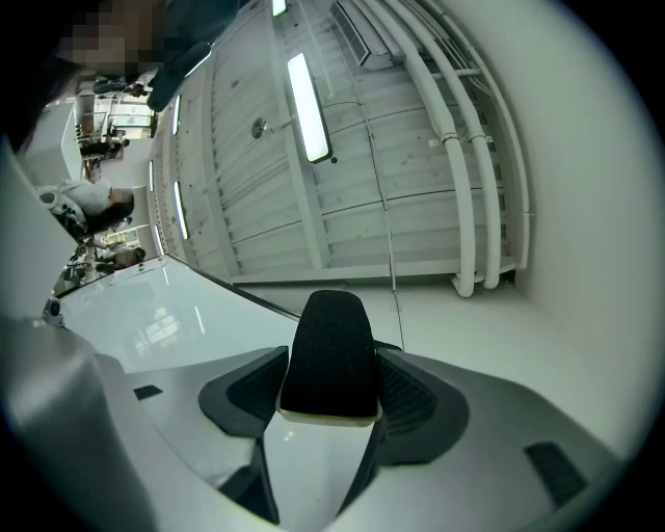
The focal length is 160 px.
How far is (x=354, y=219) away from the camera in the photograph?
4.680 ft

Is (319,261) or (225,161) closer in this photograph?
(319,261)

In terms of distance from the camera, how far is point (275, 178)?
1.619 metres

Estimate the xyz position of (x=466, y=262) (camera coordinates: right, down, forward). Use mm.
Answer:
(815, -36, 790)

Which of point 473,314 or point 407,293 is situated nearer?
point 473,314

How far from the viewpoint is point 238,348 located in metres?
0.242

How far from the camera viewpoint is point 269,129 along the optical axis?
115.1cm

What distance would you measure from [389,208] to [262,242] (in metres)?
1.654

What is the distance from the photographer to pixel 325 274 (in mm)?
1497

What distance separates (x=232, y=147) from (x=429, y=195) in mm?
2646

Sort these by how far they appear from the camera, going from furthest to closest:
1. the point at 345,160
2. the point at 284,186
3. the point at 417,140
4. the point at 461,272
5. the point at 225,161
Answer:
the point at 225,161 > the point at 284,186 > the point at 345,160 > the point at 417,140 > the point at 461,272

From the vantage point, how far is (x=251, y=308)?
0.351 meters

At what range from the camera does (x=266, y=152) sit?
154.7 centimetres

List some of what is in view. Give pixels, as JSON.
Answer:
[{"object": "eraser", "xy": [331, 353]}]

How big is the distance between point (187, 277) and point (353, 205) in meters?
1.334

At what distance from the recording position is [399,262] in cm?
122.2

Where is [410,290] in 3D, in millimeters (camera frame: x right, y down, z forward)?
(634, 181, 1189)

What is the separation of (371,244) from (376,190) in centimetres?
49.0
